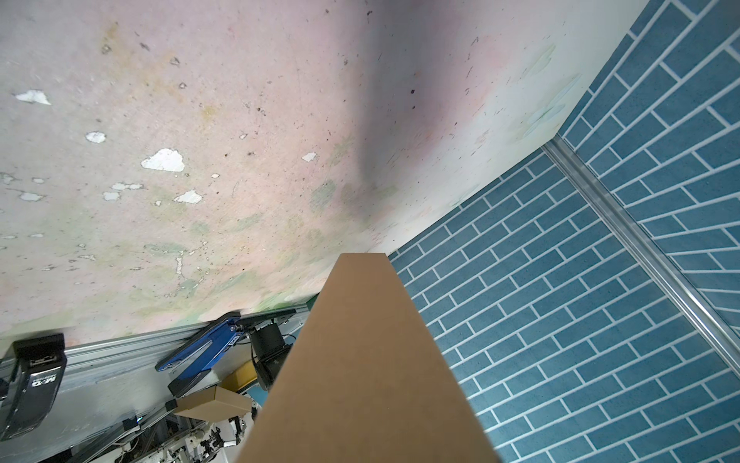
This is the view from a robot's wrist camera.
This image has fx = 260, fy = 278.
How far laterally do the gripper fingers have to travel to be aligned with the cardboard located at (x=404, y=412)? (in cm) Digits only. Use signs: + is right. 0.8
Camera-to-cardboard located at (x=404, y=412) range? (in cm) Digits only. 4.2
